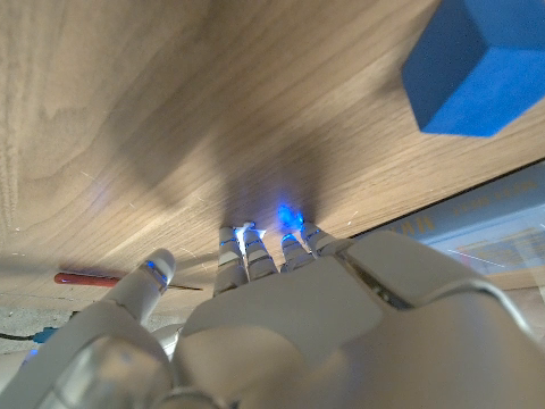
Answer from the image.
Of the blue block at (x=492, y=63) and pixel (x=64, y=215), the shallower in depth is the blue block at (x=492, y=63).
Along the camera's viewing axis, pixel (x=370, y=56) is eight centimetres out.
How much farther pixel (x=108, y=114) is than pixel (x=56, y=47) from the camera: two centimetres.
The blue notebook at (x=516, y=222) lies at roughly thirteen centimetres from the camera.
Seen from the camera, pixel (x=132, y=39) lies at a depth of seven centimetres.
